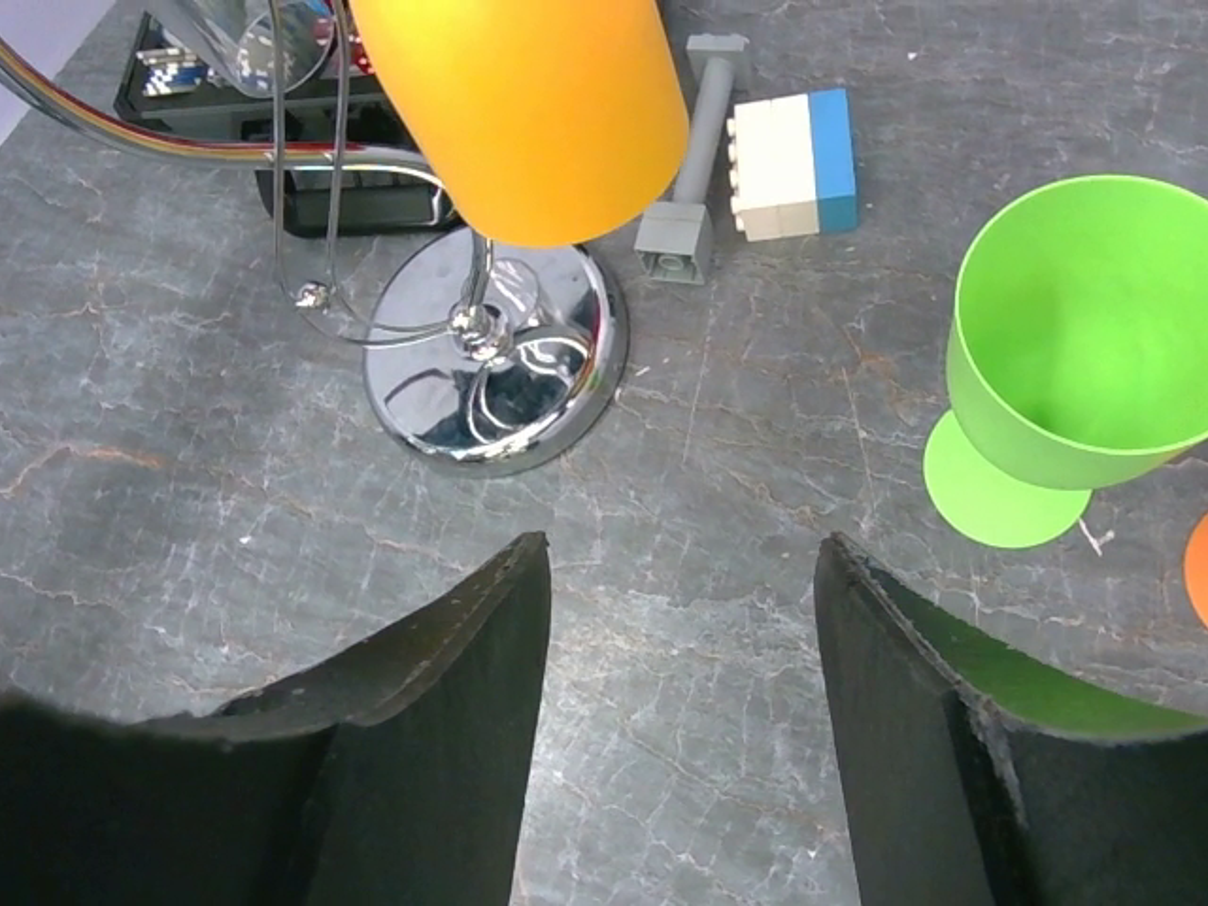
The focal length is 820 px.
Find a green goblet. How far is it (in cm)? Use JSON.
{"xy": [1114, 350], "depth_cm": 28.9}
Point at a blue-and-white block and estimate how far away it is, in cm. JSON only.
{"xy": [791, 174], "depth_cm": 40.6}
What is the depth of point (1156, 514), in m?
0.36
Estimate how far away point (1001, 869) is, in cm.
6.3
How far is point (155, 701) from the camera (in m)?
0.43
